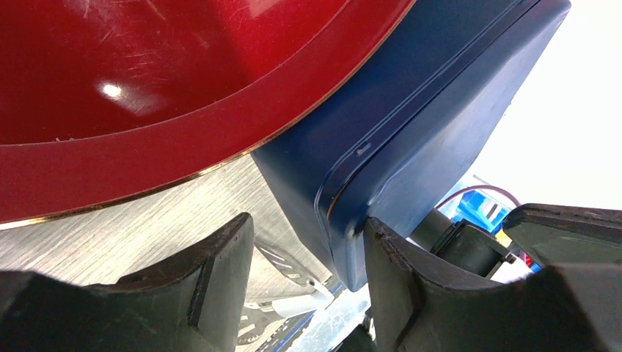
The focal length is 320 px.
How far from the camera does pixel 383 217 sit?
0.520 ft

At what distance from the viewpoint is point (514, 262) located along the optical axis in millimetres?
414

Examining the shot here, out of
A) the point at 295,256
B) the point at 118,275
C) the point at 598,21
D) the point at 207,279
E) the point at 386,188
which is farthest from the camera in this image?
the point at 598,21

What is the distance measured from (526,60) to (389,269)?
0.151 m

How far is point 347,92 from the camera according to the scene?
148mm

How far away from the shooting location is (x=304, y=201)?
146mm

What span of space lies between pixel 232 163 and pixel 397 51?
0.330 feet

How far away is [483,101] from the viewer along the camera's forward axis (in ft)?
0.521

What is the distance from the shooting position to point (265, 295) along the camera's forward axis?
30.7cm

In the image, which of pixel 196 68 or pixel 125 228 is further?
pixel 125 228

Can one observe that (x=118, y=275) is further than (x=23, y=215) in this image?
Yes

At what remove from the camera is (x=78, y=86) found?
3.73 inches

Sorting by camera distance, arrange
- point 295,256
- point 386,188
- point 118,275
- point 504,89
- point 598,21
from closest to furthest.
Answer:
point 386,188
point 118,275
point 504,89
point 295,256
point 598,21

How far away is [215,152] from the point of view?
121 mm

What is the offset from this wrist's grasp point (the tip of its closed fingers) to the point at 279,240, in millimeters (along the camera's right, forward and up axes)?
(-23, 108, -32)

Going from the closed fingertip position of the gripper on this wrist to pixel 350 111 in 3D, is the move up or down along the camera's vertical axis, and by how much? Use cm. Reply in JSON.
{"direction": "up", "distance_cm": 4.8}

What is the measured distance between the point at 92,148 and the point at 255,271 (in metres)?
0.181

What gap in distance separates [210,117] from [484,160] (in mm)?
778

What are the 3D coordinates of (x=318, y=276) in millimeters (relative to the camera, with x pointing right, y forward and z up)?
(9, 391, -122)

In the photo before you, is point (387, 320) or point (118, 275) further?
point (118, 275)

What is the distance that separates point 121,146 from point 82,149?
11 mm

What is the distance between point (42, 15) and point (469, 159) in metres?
0.253

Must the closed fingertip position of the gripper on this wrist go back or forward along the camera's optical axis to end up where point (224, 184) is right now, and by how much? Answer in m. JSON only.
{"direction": "forward", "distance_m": 0.022}

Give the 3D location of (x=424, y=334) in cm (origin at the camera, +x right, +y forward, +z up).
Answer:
(2.3, 6.4, -3.2)

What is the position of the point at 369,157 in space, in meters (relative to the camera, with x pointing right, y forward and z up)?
(0.024, 0.132, 0.009)

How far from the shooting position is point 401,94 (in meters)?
0.144

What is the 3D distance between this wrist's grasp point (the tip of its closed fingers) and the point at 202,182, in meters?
0.055
